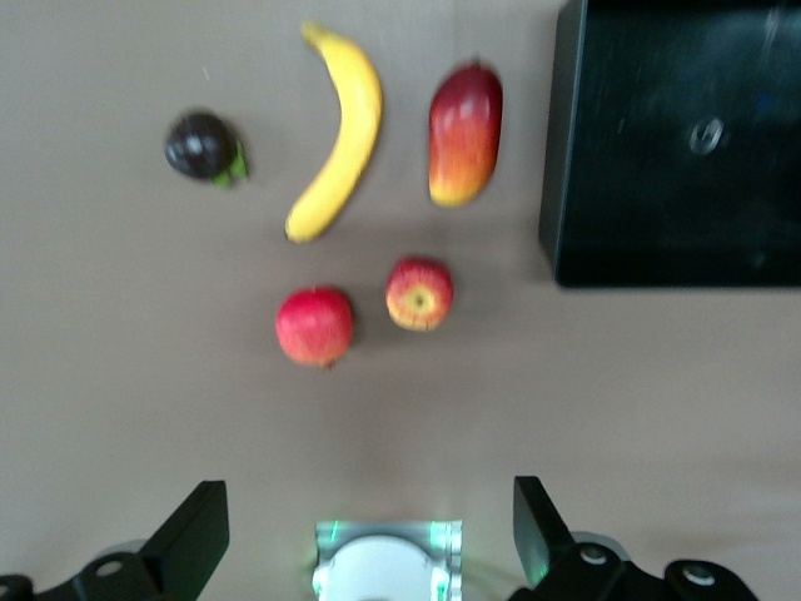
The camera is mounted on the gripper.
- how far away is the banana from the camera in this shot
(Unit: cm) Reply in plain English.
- Approximately 41.4 cm.
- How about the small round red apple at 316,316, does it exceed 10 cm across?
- No.
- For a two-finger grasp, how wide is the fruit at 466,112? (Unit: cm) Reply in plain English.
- 6.0 cm
